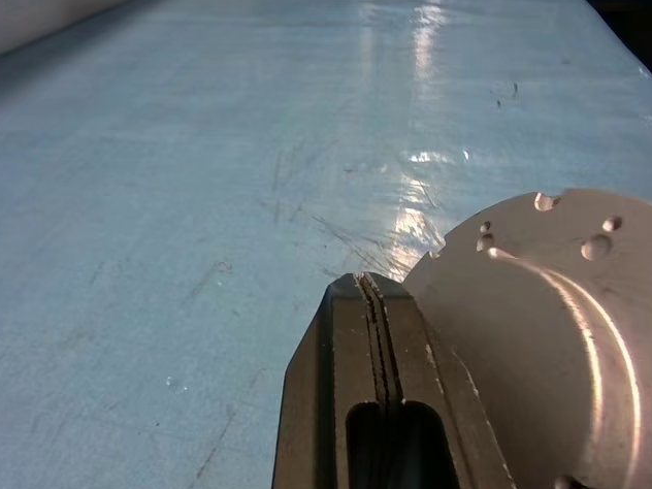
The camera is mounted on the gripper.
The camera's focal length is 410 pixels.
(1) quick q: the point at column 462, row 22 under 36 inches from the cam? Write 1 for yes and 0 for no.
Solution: 1
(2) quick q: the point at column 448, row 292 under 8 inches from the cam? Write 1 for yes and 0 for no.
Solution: 1
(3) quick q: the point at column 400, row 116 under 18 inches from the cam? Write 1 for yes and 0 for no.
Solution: 1
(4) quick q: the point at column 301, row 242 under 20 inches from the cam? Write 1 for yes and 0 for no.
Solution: 1
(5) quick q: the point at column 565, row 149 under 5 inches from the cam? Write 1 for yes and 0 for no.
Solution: 0
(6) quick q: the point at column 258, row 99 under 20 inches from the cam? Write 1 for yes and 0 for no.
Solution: 1
